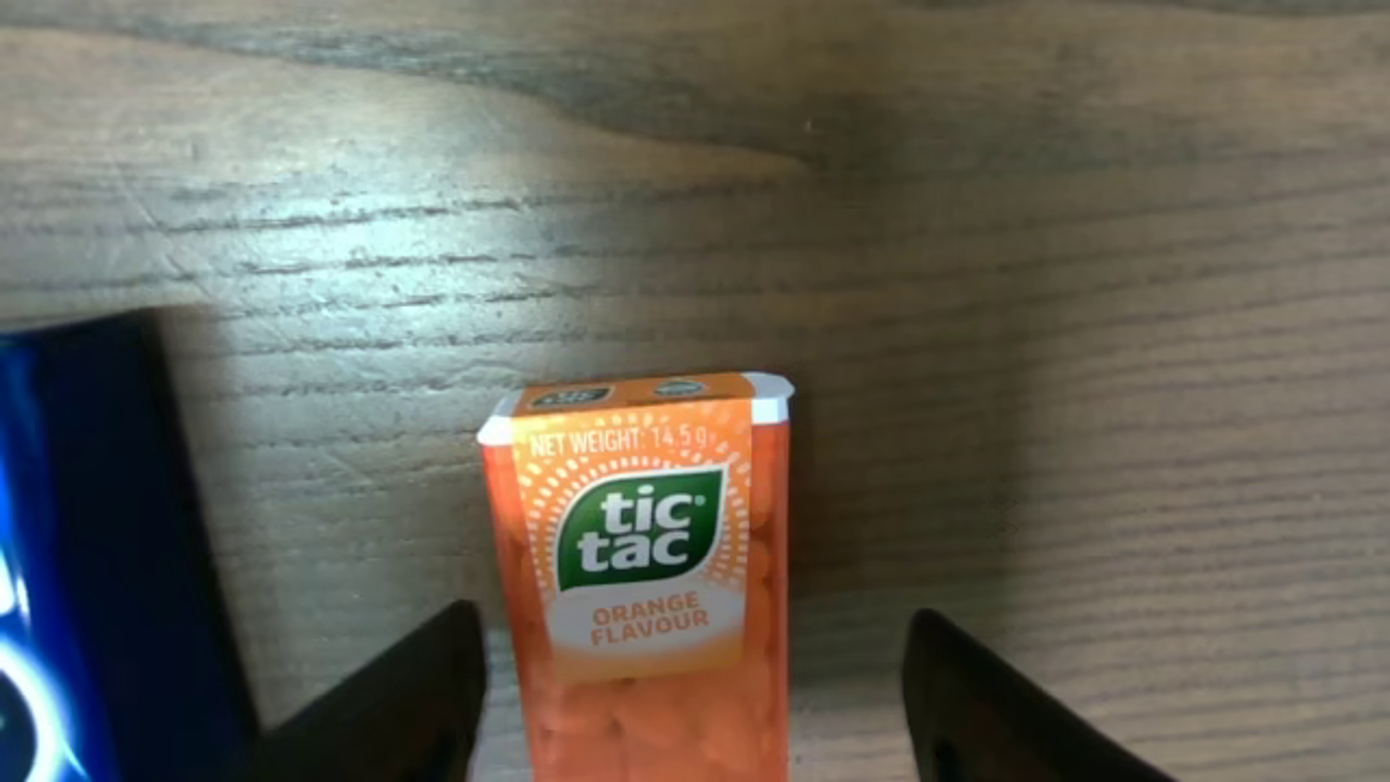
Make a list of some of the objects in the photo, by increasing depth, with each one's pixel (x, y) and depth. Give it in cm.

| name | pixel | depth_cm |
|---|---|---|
| orange tic tac box | [641, 524] | 8.4 |
| blue box | [118, 654] | 8.9 |

